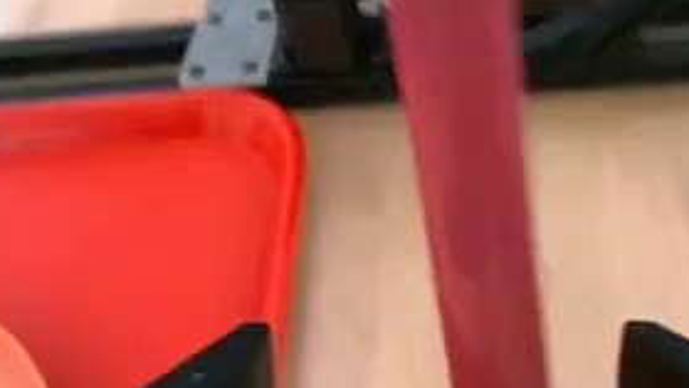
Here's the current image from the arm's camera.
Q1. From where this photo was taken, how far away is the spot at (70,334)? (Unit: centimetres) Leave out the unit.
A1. 35.7

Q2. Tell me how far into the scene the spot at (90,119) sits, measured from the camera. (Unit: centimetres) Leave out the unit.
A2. 44.0

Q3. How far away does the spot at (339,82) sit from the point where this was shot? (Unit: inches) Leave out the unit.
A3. 17.2

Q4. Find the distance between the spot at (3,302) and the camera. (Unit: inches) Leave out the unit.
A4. 14.8

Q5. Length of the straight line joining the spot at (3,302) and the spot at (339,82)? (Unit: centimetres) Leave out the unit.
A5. 20.2

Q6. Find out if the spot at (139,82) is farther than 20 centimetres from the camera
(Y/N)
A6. Y.

